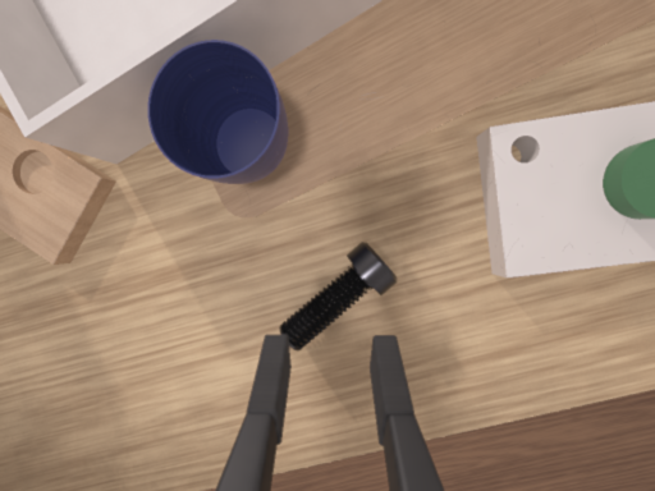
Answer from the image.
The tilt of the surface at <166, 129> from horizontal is 88 degrees.
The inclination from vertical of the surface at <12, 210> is 90 degrees.
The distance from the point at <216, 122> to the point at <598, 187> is 0.219 metres.
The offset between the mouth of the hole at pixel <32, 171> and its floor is 0.005 metres.
